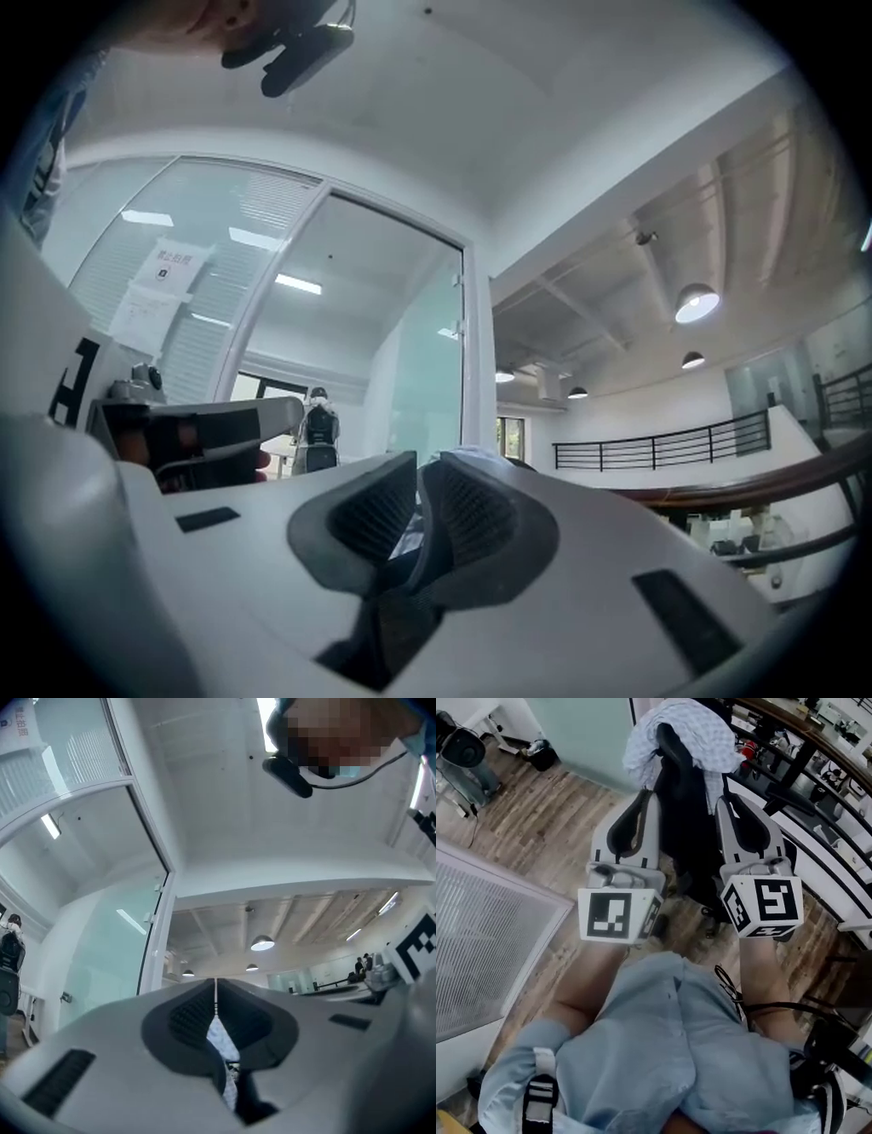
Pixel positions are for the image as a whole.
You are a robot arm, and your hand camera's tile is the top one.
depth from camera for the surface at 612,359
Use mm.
Approx. 4570mm
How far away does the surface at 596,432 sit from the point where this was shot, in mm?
Approx. 4656mm
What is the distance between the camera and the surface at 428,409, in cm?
Approx. 112.6cm
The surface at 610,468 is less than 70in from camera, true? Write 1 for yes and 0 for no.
0
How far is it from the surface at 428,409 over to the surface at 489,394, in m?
Approx. 0.380m
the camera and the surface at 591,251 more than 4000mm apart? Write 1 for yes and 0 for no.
0
